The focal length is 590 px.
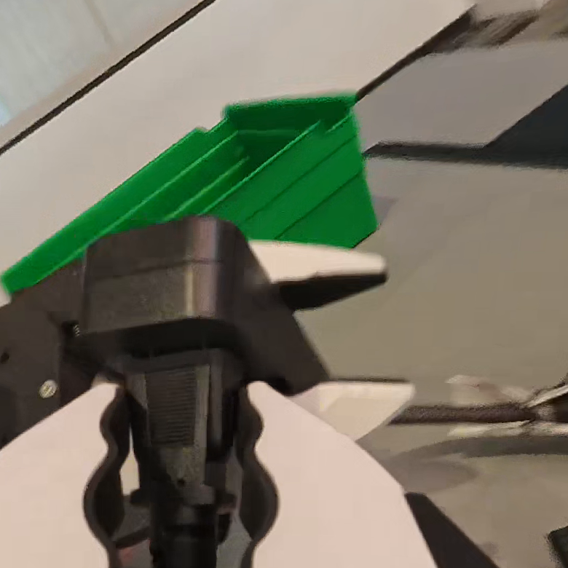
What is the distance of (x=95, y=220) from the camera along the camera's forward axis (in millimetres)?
579

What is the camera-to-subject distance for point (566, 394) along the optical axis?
0.873 ft

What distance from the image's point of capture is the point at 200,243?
12.5 cm

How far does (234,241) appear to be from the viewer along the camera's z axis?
13.3cm

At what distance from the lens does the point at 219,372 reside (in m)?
0.12

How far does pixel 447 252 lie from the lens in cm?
44.0

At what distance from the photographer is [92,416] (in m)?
0.11
